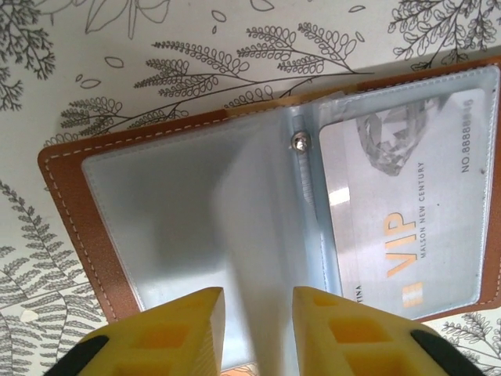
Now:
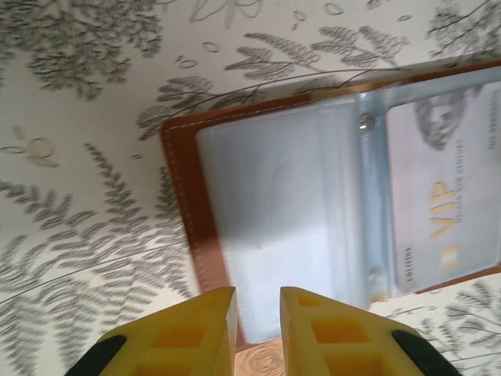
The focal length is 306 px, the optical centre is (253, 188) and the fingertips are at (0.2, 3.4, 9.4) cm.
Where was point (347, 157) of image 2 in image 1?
[278, 184]
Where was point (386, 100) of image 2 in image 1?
[319, 117]
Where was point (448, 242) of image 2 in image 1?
[410, 279]
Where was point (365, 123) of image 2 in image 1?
[301, 141]
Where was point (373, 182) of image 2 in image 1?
[312, 212]
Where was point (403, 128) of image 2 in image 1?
[343, 149]
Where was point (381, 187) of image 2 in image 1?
[322, 219]
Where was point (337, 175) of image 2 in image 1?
[266, 205]
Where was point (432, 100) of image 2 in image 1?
[381, 115]
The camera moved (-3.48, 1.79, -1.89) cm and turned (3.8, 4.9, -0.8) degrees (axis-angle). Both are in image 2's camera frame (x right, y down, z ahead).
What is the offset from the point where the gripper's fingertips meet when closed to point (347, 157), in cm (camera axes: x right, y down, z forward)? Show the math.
Same point in image 1: (278, 184)
Lens distortion: small
With the camera's turn undone = (278, 184) rotated by (-3.8, -4.9, 0.8) degrees = (252, 204)
Disparity in x = 252 - 347 = -95 px
Pixels from centre = 252 - 253 = -1 px
Depth = (focal length * move right - pixels from centre * move ahead) / disparity = (306 * (-3.48) - (-1) * (-1.89)) / (-95) = (-1064.88 - 1.89) / (-95) = -1066.77 / (-95) = 11.2 cm
Right of the camera = (x - centre x) * depth / focal length = (347 - 253) * 11.2 / 306 = 3.4 cm
Down from the camera = (y - centre y) * depth / focal length = (157 - 188) * 11.2 / 306 = -1.1 cm
From the fingertips = (right, down, depth) - fingertips = (3.4, -1.1, 11.2) - (0.2, 3.4, 9.4) = (3.2, -4.5, 1.8) cm
Would the fingertips close on that exact spot? no
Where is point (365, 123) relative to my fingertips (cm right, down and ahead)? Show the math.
Same point in image 1: (301, 141)
Lens distortion: small
With the camera's turn undone = (301, 141) rotated by (-3.8, -4.9, 0.8) degrees = (275, 162)
Disparity in x = 275 - 365 = -90 px
Pixels from centre = 275 - 253 = 22 px
Depth = (focal length * move right - pixels from centre * move ahead) / disparity = (306 * (-3.48) - 22 * (-1.89)) / (-90) = (-1064.88 - (-41.58)) / (-90) = -1023.3 / (-90) = 11.4 cm
Right of the camera = (x - centre x) * depth / focal length = (365 - 253) * 11.4 / 306 = 4.2 cm
Down from the camera = (y - centre y) * depth / focal length = (123 - 188) * 11.4 / 306 = -2.4 cm
From the fingertips = (right, down, depth) - fingertips = (4.2, -2.4, 11.4) - (0.2, 3.4, 9.4) = (4.0, -5.8, 2.0) cm
Would the fingertips close on that exact spot? no
